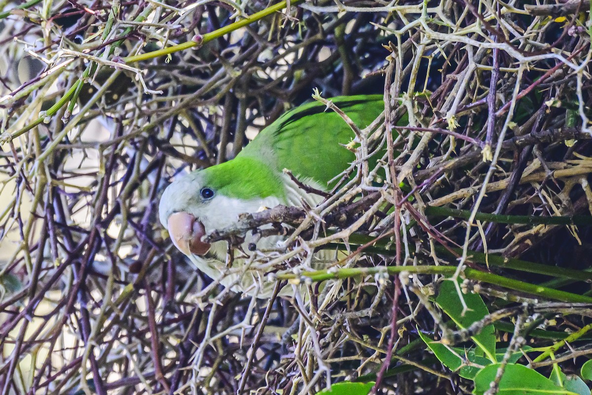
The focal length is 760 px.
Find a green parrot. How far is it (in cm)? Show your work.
Location: (261, 185)
Opposite edges: (183, 253), (381, 95)
Apparent span = sqrt((381 - 183)**2 + (253 - 95)**2) = 253 px
Real span ~ 16.1 cm
Distance = focal length * real span / apparent span = 760 * 16.1 / 253 = 48.4 cm
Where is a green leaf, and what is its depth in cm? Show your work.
Location: (468, 354)
Opposite edges: (420, 336), (514, 362)
Apparent span = sqrt((514 - 420)**2 + (362 - 336)**2) = 98 px
Real span ~ 4.4 cm
Distance = focal length * real span / apparent span = 760 * 4.4 / 98 = 34.1 cm
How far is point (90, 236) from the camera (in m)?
0.49
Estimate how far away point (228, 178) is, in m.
0.48
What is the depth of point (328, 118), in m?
0.50
